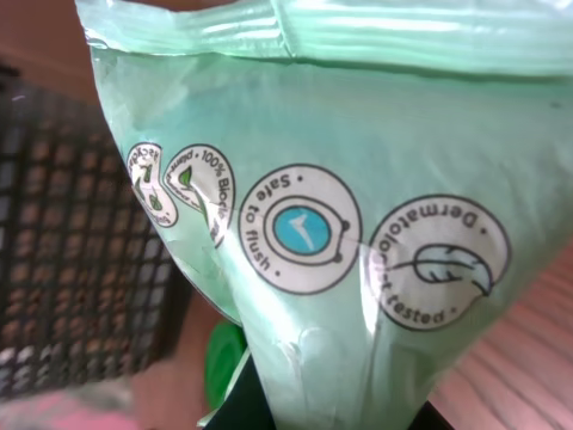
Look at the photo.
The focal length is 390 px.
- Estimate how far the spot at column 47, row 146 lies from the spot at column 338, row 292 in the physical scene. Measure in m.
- 0.437 meters
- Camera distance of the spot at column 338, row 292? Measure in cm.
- 6.8 centimeters
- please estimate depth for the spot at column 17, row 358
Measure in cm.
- 48.4 centimeters
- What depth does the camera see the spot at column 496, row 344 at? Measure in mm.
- 193 millimeters
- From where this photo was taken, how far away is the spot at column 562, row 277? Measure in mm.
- 171 millimeters
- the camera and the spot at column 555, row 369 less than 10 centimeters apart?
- nope
